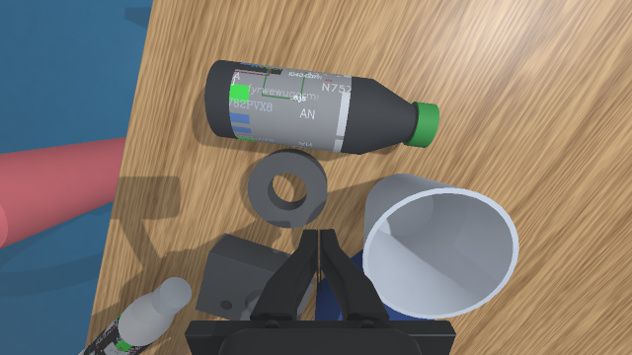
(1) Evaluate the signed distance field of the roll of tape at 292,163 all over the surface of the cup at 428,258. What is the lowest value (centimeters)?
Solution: 3.2 centimetres
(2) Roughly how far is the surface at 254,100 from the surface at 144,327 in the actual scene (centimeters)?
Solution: 22.7 centimetres
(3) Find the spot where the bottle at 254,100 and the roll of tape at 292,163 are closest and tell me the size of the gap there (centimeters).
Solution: 0.7 centimetres
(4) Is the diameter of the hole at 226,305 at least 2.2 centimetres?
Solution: Nope
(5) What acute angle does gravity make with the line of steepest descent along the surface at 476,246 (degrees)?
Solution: 10°
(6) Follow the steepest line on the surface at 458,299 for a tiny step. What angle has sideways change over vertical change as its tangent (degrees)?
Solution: 10°
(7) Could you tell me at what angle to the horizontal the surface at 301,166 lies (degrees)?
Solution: 0°
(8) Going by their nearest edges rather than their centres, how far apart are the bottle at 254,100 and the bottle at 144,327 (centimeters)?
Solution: 15.3 centimetres
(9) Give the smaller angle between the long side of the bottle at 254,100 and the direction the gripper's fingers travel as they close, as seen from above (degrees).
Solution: 8°
